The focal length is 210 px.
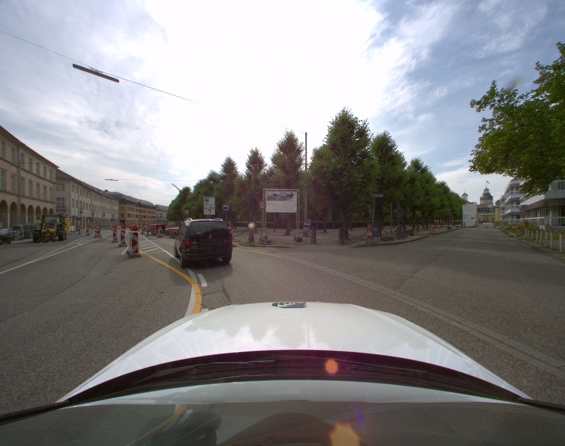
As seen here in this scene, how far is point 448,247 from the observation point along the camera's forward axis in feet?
39.1

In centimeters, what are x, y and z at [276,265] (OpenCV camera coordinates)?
(-36, 153, 753)

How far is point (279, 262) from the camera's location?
8174 mm

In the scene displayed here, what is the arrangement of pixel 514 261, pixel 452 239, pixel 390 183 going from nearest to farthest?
1. pixel 514 261
2. pixel 452 239
3. pixel 390 183

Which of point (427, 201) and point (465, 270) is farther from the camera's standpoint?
point (427, 201)

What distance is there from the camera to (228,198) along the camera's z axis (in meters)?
30.7

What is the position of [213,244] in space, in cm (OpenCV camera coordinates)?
(-244, 75, 702)

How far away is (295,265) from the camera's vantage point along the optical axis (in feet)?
24.5

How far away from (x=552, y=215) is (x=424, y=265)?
27.6 m

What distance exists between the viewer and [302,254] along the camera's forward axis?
10.0 meters

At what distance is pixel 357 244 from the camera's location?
14.1 meters

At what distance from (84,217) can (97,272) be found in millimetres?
82748

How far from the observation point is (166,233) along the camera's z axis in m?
27.4

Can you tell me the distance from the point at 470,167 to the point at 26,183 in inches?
2237

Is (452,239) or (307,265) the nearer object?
(307,265)

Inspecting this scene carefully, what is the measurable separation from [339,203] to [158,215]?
52.4 meters

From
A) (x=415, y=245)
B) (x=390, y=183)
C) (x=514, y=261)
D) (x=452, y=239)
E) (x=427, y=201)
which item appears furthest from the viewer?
(x=427, y=201)

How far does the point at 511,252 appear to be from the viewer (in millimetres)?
10054

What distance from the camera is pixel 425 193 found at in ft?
97.2

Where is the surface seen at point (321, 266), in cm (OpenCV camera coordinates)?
(120, 150, 721)

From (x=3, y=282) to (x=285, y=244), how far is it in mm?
10954

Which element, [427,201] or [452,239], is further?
[427,201]

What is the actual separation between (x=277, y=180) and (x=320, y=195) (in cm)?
535
